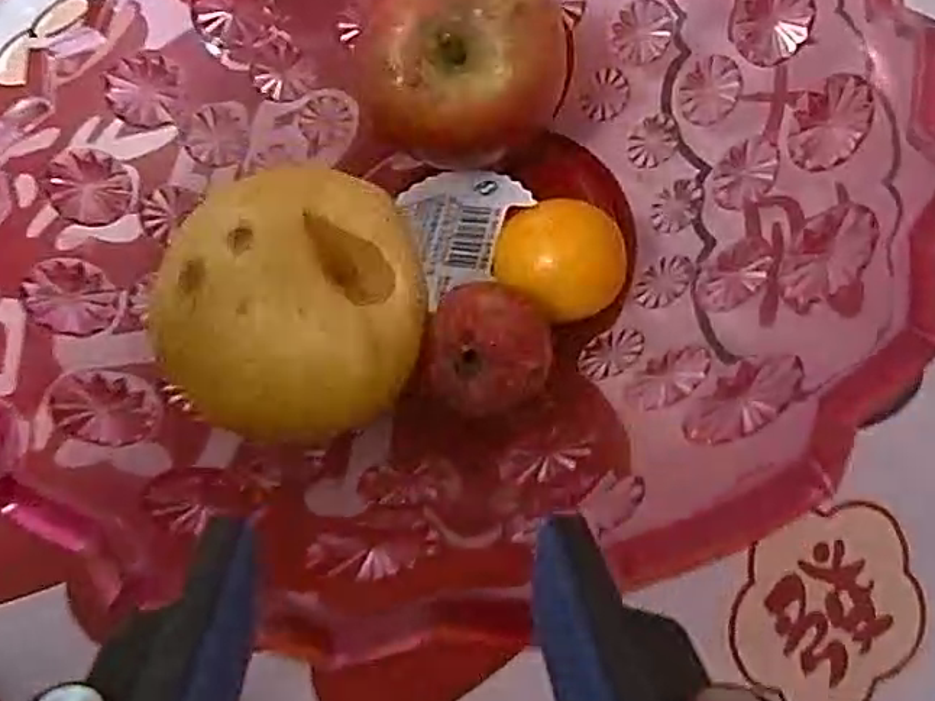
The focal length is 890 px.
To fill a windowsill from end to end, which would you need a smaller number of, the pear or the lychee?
the pear
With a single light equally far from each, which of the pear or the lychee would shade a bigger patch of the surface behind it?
the pear
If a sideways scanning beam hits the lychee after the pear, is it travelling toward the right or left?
right
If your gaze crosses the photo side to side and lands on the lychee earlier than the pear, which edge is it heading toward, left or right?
left
